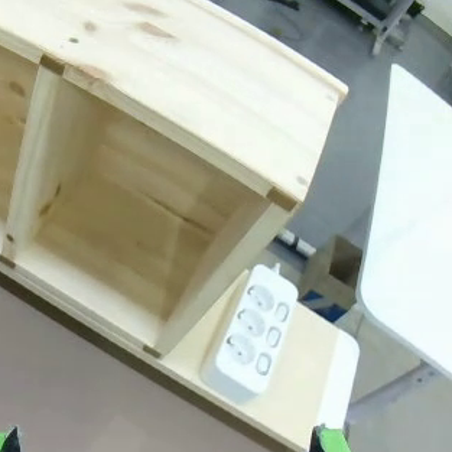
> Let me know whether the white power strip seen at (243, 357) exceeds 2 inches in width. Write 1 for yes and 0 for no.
1
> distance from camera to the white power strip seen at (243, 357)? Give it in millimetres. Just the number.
579
